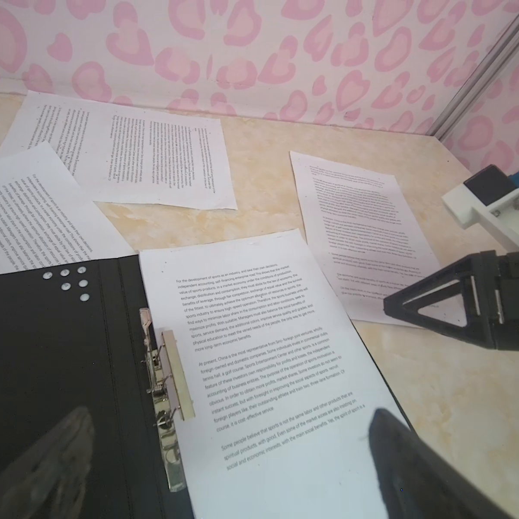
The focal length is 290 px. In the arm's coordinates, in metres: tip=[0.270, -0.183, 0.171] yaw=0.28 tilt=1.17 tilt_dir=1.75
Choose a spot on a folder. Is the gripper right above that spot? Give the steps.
Folder: at (6, 393)
Where the gripper would land: (172, 477)
Offset right in the picture ≈ -0.129 m
Offset up in the picture ≈ 0.047 m
Picture right, in the arm's axes = (cos(yaw), sin(yaw)) = (cos(0.28), sin(0.28)) = (0.961, 0.276)
Picture up, in the arm's axes = (-sin(yaw), cos(yaw)) = (-0.276, 0.961)
Move = offset right × picture right + offset up × picture up = -0.129 × (0.961, 0.276) + 0.047 × (-0.276, 0.961) = (-0.137, 0.010) m
Target = tip + move = (0.270, -0.183) + (-0.137, 0.010) = (0.133, -0.173) m
Distance to move = √((-0.137)² + 0.010²) = 0.137 m
Lined up (within 0.02 m)? 0.137 ≥ 0.02, so no
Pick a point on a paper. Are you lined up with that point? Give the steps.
Paper: at (139, 155)
Where the gripper would land: (172, 477)
Offset right in the picture ≈ -0.087 m
Offset up in the picture ≈ 0.345 m
Picture right, in the arm's axes = (cos(yaw), sin(yaw)) = (cos(0.28), sin(0.28)) = (0.961, 0.276)
Picture up, in the arm's axes = (-sin(yaw), cos(yaw)) = (-0.276, 0.961)
Move = offset right × picture right + offset up × picture up = -0.087 × (0.961, 0.276) + 0.345 × (-0.276, 0.961) = (-0.179, 0.308) m
Target = tip + move = (0.270, -0.183) + (-0.179, 0.308) = (0.091, 0.125) m
Distance to move = √((-0.179)² + 0.308²) = 0.356 m
Lined up (within 0.02 m)? 0.356 ≥ 0.02, so no
